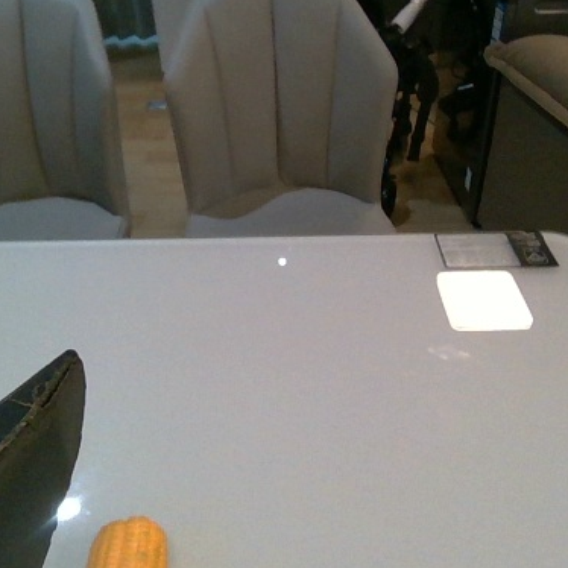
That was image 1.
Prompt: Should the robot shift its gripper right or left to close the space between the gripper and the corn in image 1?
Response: Left.

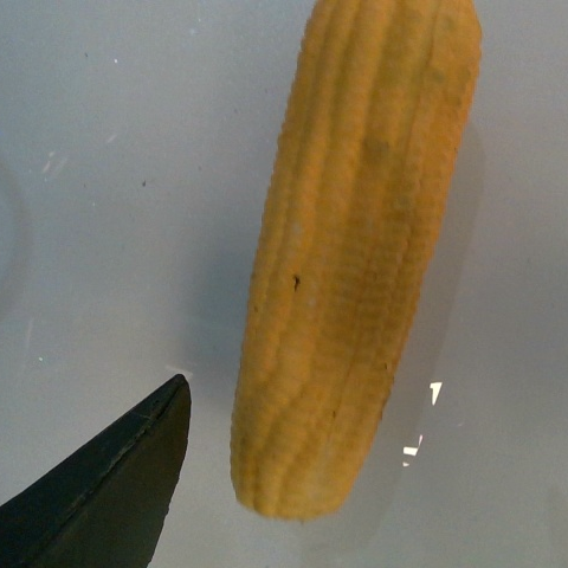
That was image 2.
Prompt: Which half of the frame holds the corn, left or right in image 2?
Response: Right.

